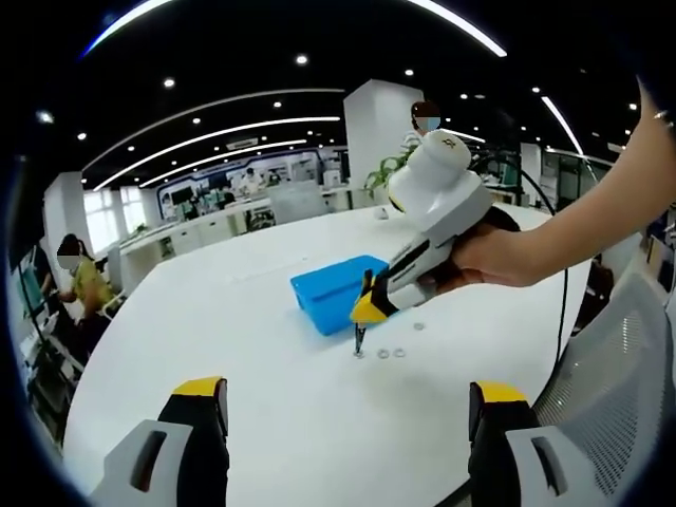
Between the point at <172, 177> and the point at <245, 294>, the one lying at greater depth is the point at <172, 177>.
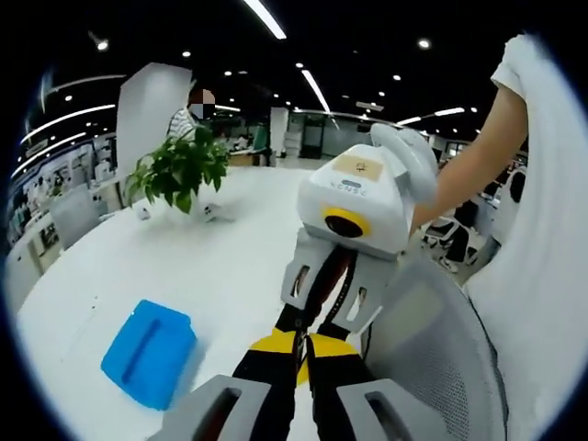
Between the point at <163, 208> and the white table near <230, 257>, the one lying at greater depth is the point at <163, 208>.
